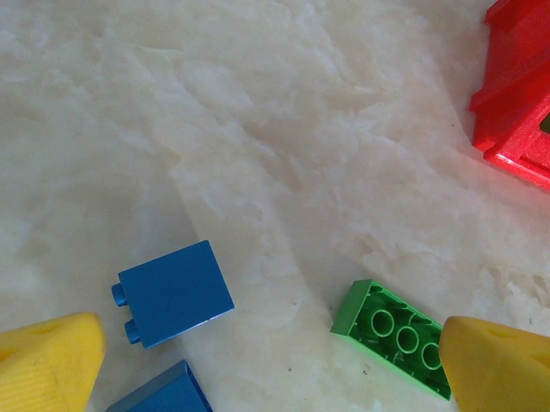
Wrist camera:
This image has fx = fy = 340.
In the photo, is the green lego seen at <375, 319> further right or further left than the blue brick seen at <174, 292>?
right
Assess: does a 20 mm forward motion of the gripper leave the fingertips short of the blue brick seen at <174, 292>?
yep
